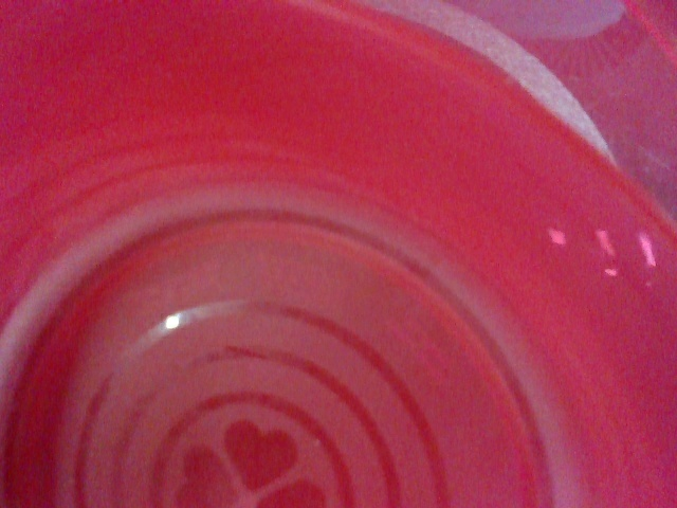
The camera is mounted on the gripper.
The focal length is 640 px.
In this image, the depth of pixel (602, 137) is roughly 11cm.
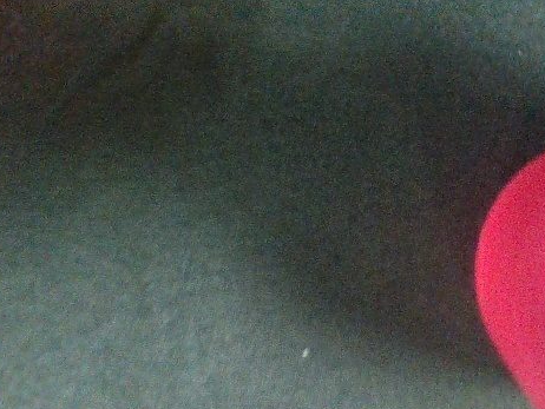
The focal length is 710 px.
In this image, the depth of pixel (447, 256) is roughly 16cm.
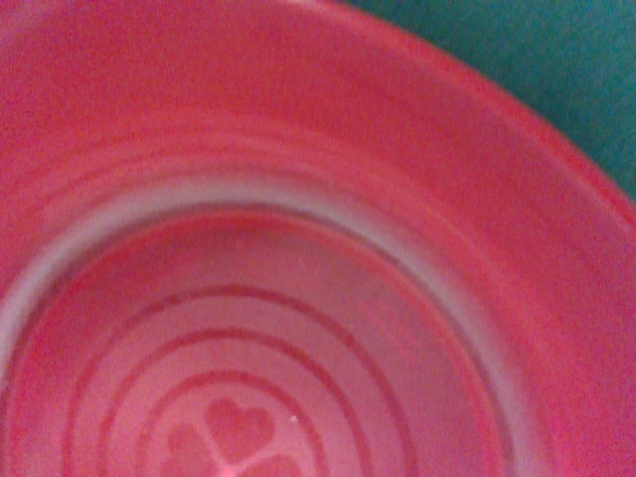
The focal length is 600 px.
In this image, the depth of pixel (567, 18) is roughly 13cm.
